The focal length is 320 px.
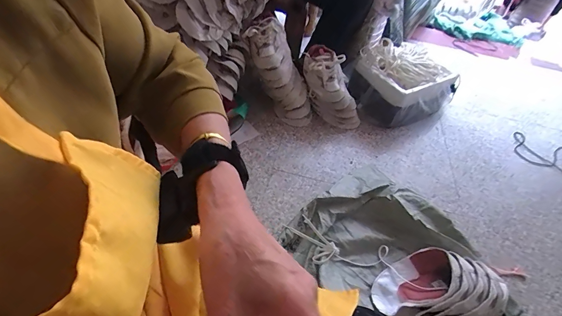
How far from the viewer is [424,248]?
717 millimetres

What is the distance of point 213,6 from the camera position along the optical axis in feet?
2.437

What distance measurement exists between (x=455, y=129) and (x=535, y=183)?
0.256 meters

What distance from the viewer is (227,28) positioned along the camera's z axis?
2.639 feet

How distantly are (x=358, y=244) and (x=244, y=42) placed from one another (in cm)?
63.0

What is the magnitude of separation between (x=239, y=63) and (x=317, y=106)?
0.272 metres

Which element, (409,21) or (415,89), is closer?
(415,89)

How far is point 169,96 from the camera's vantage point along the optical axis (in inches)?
11.25

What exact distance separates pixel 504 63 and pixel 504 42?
0.146m

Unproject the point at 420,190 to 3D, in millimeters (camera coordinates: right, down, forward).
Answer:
(380, 88, 874)

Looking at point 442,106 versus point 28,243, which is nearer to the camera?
point 28,243

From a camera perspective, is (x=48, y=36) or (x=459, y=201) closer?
(x=48, y=36)

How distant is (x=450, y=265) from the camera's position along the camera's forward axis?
2.132 feet

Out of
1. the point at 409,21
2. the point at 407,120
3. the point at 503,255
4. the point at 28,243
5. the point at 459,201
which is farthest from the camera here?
the point at 409,21

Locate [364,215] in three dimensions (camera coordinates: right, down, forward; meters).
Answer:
(0.201, 0.139, 0.774)

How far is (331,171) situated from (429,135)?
1.111 ft

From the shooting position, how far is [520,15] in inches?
56.68

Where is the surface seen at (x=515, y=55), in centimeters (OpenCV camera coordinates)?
(90.6, -39.9, 123.6)

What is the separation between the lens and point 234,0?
772 millimetres

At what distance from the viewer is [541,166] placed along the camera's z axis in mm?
961

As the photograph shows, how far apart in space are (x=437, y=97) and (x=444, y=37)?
521mm

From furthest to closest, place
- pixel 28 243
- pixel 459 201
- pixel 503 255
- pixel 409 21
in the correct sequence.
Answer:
pixel 409 21, pixel 459 201, pixel 503 255, pixel 28 243

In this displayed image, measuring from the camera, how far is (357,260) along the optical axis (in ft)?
2.372
